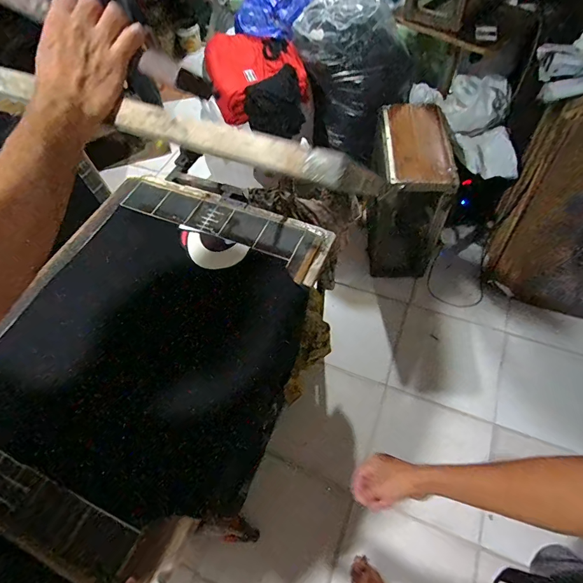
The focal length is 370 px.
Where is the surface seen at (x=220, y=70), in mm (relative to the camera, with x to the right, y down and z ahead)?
(-317, -986, 1673)

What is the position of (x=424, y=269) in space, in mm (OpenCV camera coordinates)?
(600, -99, 1683)

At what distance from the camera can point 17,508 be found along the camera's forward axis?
0.654 meters

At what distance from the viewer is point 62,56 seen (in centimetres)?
38.9

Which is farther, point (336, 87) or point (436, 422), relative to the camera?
point (336, 87)

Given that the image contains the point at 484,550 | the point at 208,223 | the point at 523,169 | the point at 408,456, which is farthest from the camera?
the point at 523,169

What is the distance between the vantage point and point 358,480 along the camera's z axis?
63.6 centimetres

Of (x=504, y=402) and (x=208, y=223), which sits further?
(x=504, y=402)

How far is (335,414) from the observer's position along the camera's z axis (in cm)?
145.3

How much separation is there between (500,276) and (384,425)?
3.222ft

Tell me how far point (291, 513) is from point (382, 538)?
30.8cm

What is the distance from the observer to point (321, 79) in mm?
1598

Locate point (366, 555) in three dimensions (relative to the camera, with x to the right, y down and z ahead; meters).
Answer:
(0.241, 0.842, 1.194)

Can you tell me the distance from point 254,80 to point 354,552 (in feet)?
5.964

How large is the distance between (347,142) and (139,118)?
1488 mm

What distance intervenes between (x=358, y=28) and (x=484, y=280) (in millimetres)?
1146

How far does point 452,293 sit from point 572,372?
0.552 metres

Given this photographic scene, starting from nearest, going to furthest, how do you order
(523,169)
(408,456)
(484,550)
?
1. (484,550)
2. (408,456)
3. (523,169)

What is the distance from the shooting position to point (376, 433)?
4.698 ft

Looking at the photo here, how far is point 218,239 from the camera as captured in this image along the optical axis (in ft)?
3.101

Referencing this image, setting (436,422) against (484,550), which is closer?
(484,550)

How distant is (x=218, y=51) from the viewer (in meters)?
1.699

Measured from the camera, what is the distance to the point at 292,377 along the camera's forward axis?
4.528 feet
